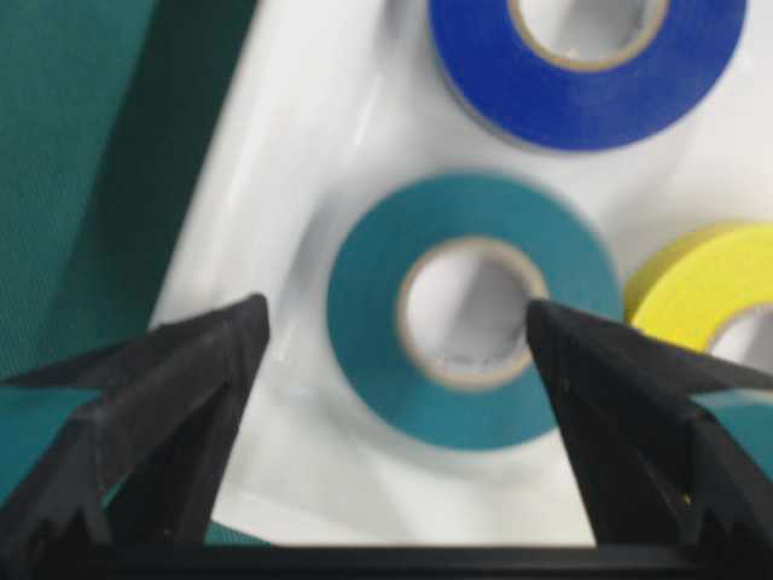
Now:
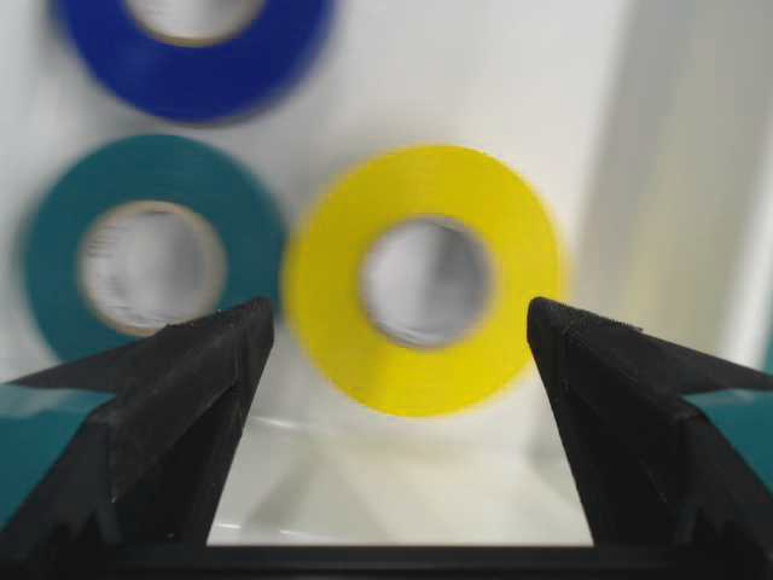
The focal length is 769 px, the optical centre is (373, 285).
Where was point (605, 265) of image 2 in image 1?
out of view
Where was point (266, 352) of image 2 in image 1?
on the gripper
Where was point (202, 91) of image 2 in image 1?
[579, 122]
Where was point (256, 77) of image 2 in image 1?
[643, 117]
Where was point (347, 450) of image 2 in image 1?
hidden
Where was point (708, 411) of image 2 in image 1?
on the gripper
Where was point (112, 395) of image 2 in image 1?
on the gripper
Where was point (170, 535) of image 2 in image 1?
on the gripper
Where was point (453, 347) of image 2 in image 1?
out of view
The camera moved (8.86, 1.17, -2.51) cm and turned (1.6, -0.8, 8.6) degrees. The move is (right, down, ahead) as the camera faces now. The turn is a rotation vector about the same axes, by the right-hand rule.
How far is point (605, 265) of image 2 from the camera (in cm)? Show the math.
Same point in image 1: out of view, so can't triangulate
Depth by eye ≈ 22.0 cm
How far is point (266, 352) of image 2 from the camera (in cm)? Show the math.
Same point in image 1: it moves with the camera, so can't triangulate
Depth by eye ≈ 16.6 cm
